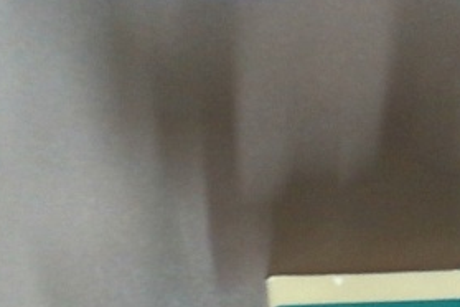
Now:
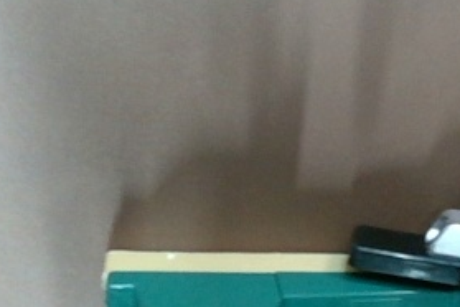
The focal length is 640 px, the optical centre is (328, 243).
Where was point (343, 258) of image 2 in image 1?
out of view
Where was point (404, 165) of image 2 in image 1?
out of view
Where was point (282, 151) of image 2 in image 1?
out of view
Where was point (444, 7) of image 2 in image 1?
out of view
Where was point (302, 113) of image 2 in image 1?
out of view
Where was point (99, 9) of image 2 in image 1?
out of view
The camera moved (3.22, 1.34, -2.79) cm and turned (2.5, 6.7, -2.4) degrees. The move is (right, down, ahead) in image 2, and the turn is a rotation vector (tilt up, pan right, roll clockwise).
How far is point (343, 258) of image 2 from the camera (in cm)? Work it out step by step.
Match in image 1: out of view, so can't triangulate
Depth ~ 21.9 cm
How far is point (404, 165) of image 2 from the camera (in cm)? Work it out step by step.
Match in image 1: out of view, so can't triangulate
Depth ~ 21.8 cm
